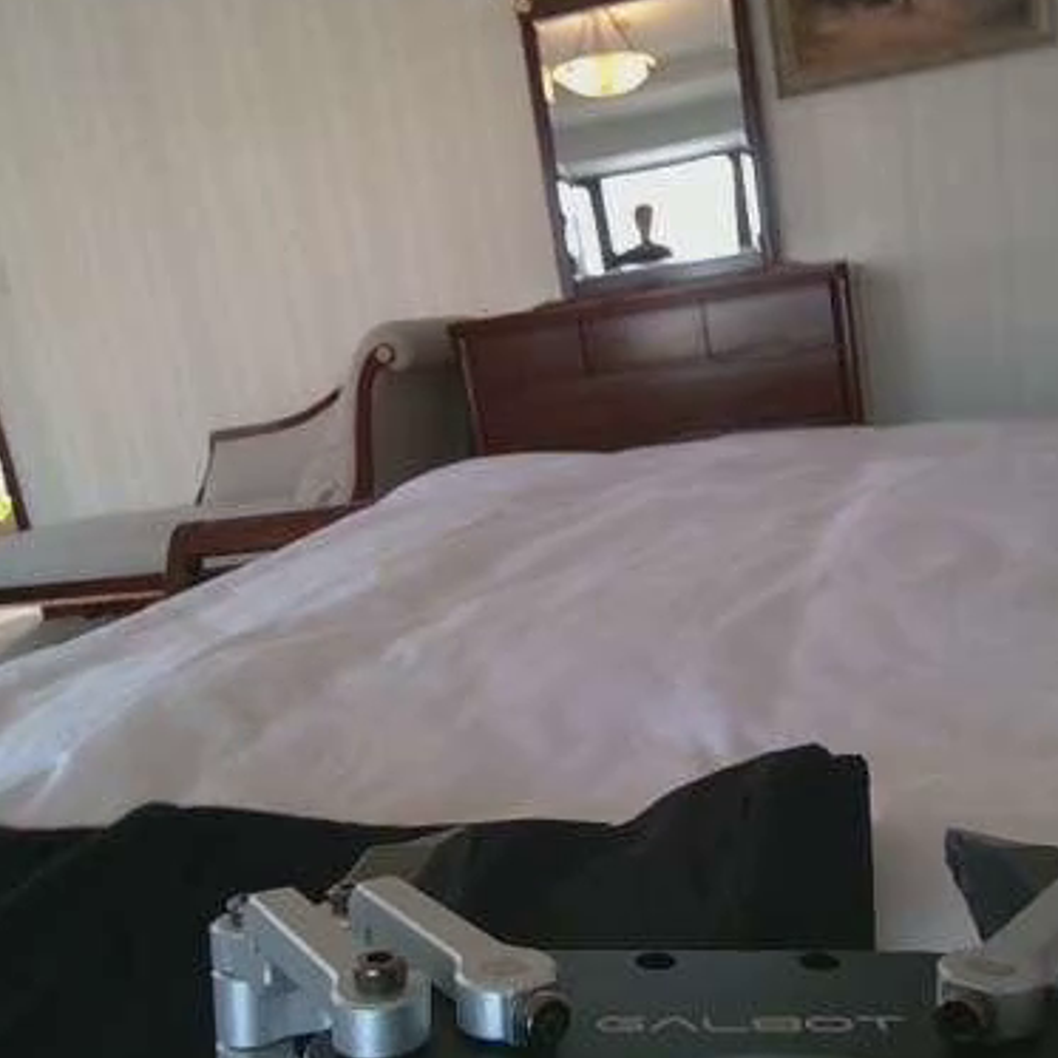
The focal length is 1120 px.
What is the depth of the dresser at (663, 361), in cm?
323.7
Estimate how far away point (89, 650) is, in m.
0.891
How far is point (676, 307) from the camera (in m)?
3.080
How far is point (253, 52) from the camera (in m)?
3.647
